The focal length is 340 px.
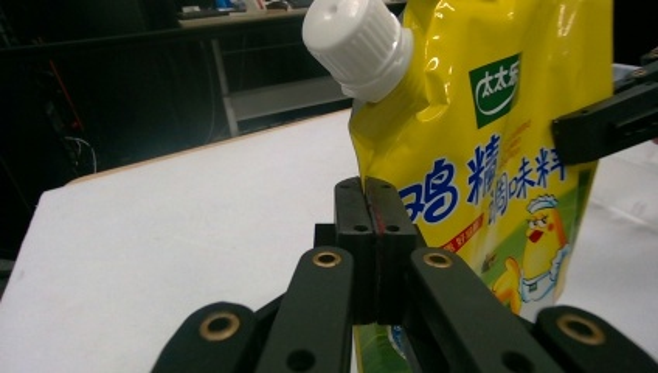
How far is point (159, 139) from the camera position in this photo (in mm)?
1638

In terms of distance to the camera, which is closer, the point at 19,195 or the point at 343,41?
the point at 343,41

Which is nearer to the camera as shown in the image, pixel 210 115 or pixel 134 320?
pixel 134 320

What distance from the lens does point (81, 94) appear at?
1546mm

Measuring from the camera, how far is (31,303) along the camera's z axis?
0.877 feet

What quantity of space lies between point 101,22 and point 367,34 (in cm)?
169.4

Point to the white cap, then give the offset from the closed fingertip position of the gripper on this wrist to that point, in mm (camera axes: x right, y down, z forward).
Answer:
[357,45], offset (-2, -44, -26)

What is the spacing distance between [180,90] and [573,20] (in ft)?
5.62

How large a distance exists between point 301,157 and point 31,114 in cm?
137.1

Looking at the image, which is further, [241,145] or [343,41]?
[241,145]

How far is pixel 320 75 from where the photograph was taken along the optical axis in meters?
1.76

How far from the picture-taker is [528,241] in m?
0.16

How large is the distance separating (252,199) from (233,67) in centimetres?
142.7

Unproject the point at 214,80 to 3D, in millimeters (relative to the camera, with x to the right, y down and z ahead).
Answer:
(-549, -512, 1614)

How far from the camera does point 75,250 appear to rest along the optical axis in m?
0.32

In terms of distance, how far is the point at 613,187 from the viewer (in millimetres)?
295

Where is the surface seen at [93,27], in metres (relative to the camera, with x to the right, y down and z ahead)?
(-0.966, -0.654, 1.370)

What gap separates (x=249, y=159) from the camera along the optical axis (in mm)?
450
